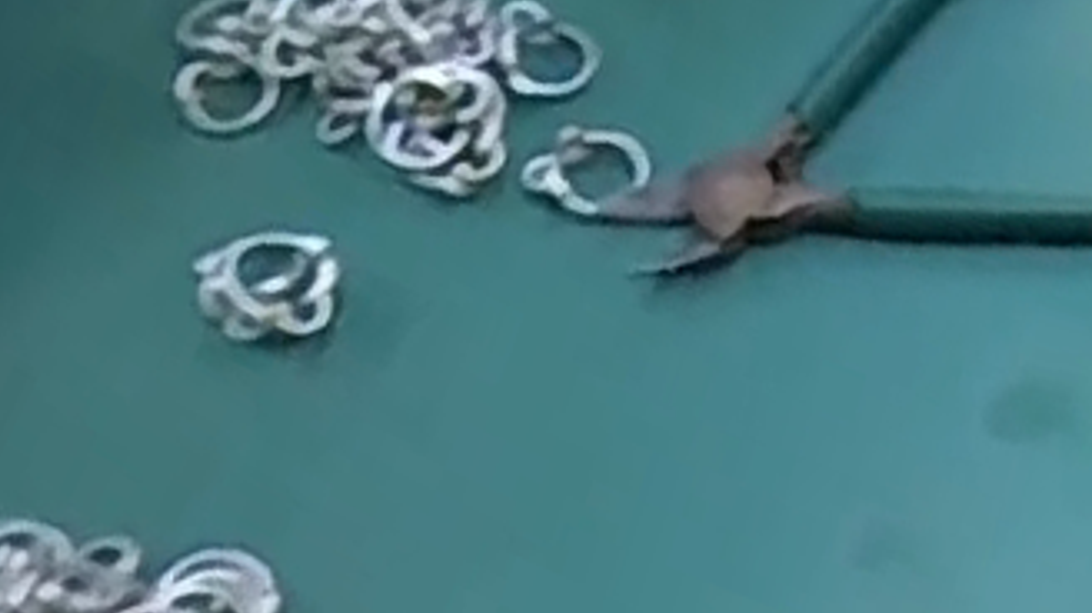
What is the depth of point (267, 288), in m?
0.409
